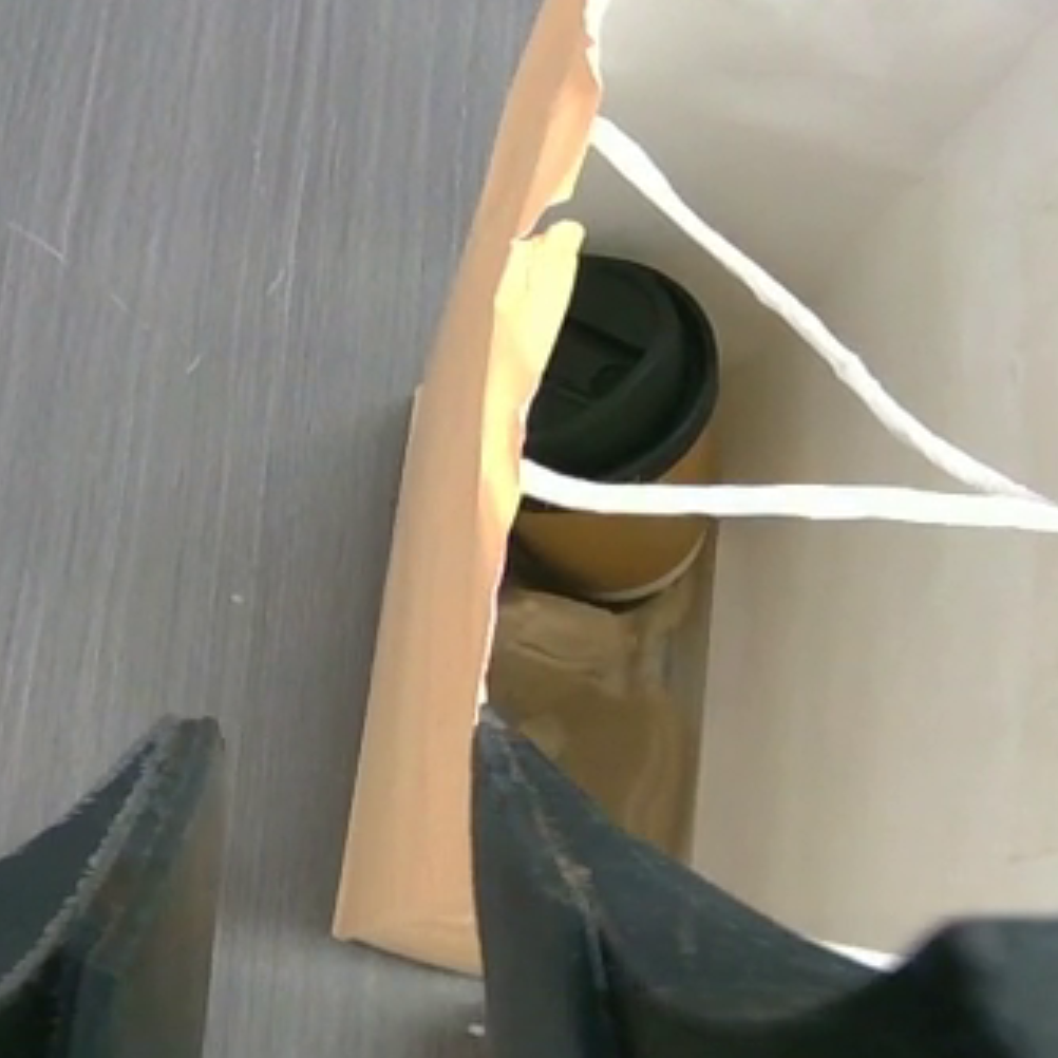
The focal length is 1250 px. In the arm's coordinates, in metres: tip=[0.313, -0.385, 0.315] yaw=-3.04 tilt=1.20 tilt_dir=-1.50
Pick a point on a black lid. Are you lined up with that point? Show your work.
Black lid: at (631, 381)
Going straight down, the gripper lands at: (288, 914)
Error right in the image ≈ 0.090 m
Error up in the image ≈ 0.135 m
Image right, in the arm's axes = (cos(yaw), sin(yaw)) = (cos(-3.04), sin(-3.04)) = (-0.995, -0.101)
Image up, in the arm's axes = (-sin(yaw), cos(yaw)) = (0.101, -0.995)
Move = error right · image right + error up · image up = 0.090 · (-0.995, -0.101) + 0.135 · (0.101, -0.995) = (-0.076, -0.143) m
New position = tip + move = (0.313, -0.385) + (-0.076, -0.143) = (0.237, -0.528) m
Distance to move = √((-0.076)² + (-0.143)²) = 0.162 m
Lined up (within 0.02 m)? 0.162 ≥ 0.02, so no
